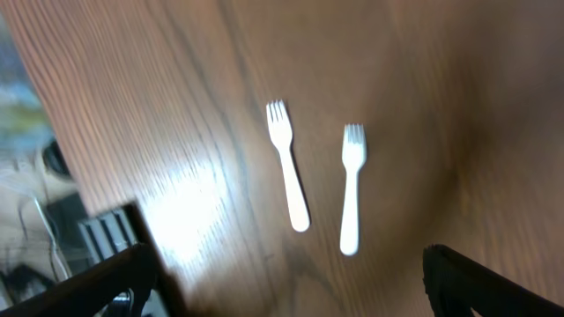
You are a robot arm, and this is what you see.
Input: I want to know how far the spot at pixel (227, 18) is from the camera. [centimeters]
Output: 35.4 centimeters from the camera.
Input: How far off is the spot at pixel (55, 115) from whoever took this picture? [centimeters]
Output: Estimated at 36.8 centimeters.
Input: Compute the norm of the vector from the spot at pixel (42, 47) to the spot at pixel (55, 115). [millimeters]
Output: The distance is about 87 millimeters.
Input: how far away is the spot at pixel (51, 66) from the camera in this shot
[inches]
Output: It's roughly 14.3 inches from the lens.
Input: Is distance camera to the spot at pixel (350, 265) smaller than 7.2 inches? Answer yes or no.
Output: no
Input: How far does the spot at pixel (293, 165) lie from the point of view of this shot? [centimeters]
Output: I'd say 35.9 centimeters.
